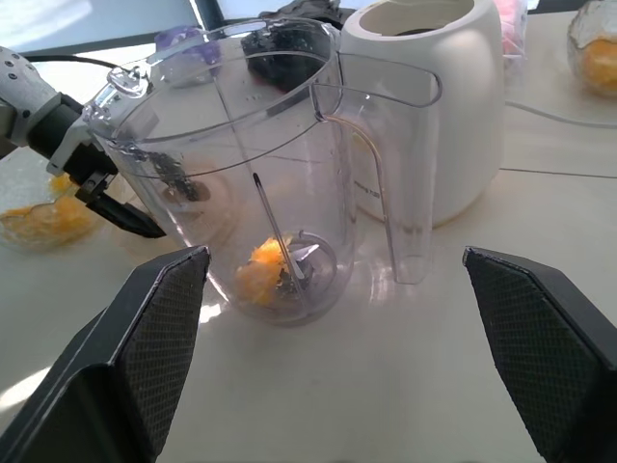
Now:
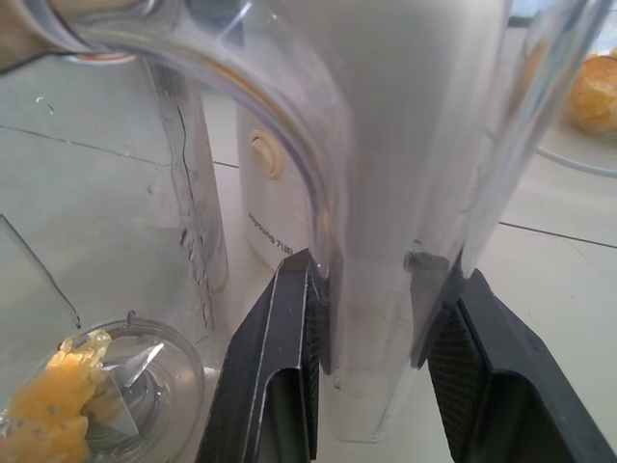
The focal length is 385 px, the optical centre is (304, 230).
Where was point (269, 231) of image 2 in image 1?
[371, 188]
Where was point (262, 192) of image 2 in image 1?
[365, 167]
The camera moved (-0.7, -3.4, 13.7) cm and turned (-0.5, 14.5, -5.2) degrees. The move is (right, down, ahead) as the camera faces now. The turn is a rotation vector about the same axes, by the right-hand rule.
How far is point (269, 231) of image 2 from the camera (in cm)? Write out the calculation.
Match in image 1: (371, 188)
Lens distortion: small
With the camera's turn undone = (371, 188) rotated by (0.5, -14.5, 5.2) degrees = (277, 187)
Shift in y = 187 − 231 = -44 px
Pixels from centre = 187 − 230 = -43 px
Depth = (focal length × move down − pixels from centre × move ahead) / shift = (385 × (-3.4) − (-43) × 13.7) / (-44) = (-1309 − (-589.1)) / (-44) = -719.9 / (-44) = 16.4 cm
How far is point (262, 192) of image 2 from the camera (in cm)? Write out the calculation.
Match in image 1: (365, 167)
Lens distortion: small
With the camera's turn undone = (365, 167) rotated by (0.5, -14.5, 5.2) degrees = (273, 165)
Shift in y = 165 − 192 = -27 px
Pixels from centre = 165 − 230 = -65 px
Depth = (focal length × move down − pixels from centre × move ahead) / shift = (385 × (-3.4) − (-65) × 13.7) / (-27) = (-1309 − (-890.5)) / (-27) = -418.5 / (-27) = 15.5 cm
